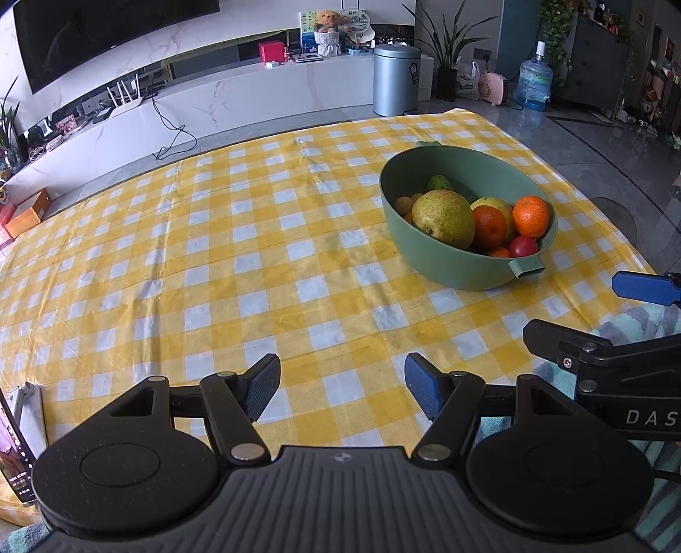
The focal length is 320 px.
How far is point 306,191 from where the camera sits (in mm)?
424

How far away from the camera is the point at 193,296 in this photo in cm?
31.8

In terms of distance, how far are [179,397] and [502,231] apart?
29.6 cm

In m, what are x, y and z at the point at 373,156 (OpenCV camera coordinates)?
(0.051, -0.207, 0.484)

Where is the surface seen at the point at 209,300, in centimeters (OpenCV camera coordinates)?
(-13.9, 1.7, 31.4)

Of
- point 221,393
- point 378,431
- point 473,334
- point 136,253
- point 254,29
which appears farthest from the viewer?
point 254,29

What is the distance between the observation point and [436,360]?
0.874 feet

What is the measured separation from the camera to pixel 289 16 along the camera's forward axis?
1.294 metres

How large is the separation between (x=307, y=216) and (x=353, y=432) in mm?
262

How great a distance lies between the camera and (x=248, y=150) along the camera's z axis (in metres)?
0.517

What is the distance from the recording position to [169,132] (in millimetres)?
1368

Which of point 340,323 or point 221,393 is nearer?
point 221,393

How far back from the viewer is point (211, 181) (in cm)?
45.6

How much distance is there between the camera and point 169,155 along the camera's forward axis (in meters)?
1.380

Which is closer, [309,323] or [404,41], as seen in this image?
[309,323]

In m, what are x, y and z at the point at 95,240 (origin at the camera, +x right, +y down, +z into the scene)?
(-0.394, -0.071, 0.391)

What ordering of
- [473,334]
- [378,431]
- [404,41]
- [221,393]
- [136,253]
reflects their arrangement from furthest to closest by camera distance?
[404,41], [136,253], [473,334], [378,431], [221,393]

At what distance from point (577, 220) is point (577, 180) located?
4.040 feet

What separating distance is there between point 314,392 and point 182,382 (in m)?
0.124

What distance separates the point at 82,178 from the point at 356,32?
178.7 cm

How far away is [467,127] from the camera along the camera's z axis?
0.572m

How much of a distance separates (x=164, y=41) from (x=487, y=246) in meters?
1.905

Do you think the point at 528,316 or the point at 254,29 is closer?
the point at 528,316
